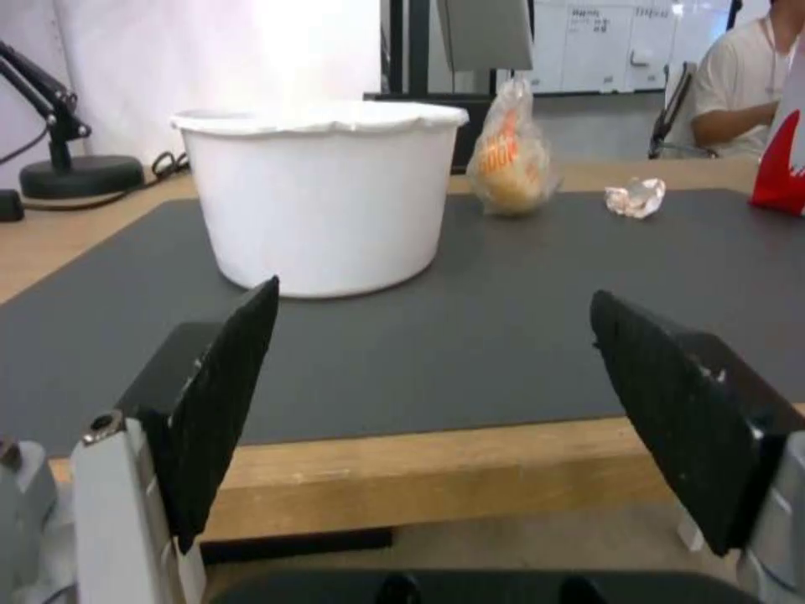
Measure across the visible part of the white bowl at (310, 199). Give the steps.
Real span ≈ 17.3 cm
Opposite edges: (202, 207), (445, 191)
Span in pixels = √((445 - 202)² + (207 - 191)²) = 244 px
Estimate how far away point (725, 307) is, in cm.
27.7
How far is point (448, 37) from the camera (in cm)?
189.9
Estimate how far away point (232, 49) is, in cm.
71.4
